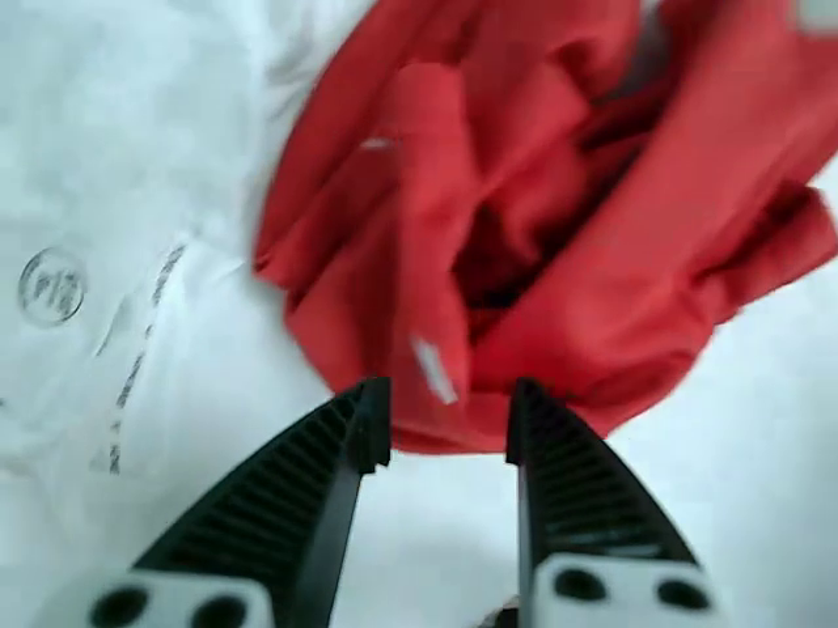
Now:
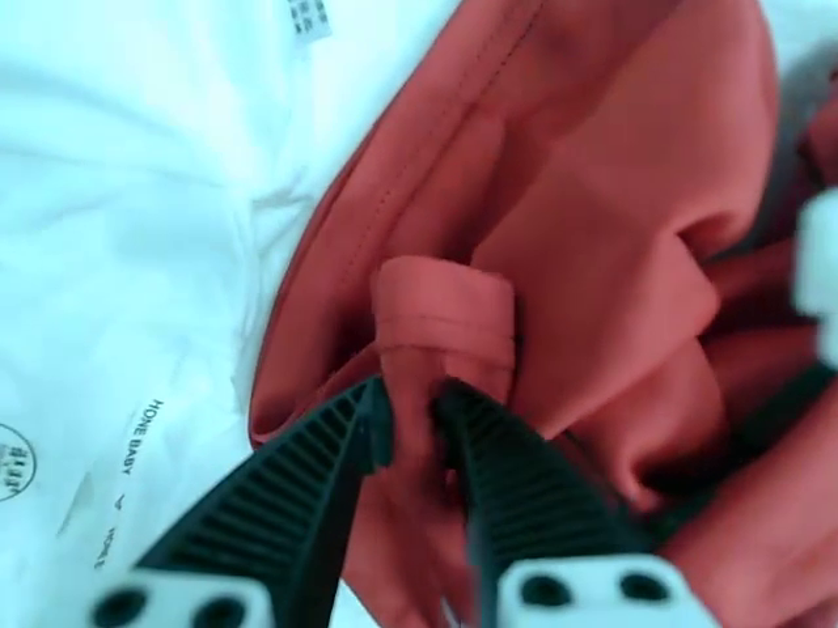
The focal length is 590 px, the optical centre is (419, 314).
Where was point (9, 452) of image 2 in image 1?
[65, 275]
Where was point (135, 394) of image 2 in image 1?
[164, 236]
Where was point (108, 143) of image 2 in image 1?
[153, 24]
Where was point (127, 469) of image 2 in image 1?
[156, 301]
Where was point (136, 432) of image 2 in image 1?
[164, 270]
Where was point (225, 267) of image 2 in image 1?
[237, 128]
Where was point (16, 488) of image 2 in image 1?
[68, 311]
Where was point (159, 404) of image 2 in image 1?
[182, 248]
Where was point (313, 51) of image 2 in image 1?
out of view
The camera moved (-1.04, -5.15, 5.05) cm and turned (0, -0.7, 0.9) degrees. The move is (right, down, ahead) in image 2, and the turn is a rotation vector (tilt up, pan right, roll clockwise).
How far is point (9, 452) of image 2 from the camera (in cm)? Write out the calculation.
In image 1: (65, 275)
Lens distortion: small
Corrected for the turn = (65, 275) rotated by (0, 0.7, -0.9) degrees = (74, 281)
Shift in y = 281 - 452 = -171 px
Pixels from centre = 281 - 314 = -33 px
Depth = (focal length * move down - pixels from centre * move ahead) / shift = (590 * (-5.15) - (-33) * 5.05) / (-171) = (-3038.5 - (-166.65)) / (-171) = -2871.85 / (-171) = 16.8 cm
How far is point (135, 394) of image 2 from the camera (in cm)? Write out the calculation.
In image 1: (164, 236)
Lens distortion: small
Corrected for the turn = (164, 236) rotated by (0, 0.7, -0.9) degrees = (171, 240)
Shift in y = 240 - 394 = -154 px
Pixels from centre = 240 - 314 = -74 px
Depth = (focal length * move down - pixels from centre * move ahead) / shift = (590 * (-5.15) - (-74) * 5.05) / (-154) = (-3038.5 - (-373.7)) / (-154) = -2664.8 / (-154) = 17.3 cm
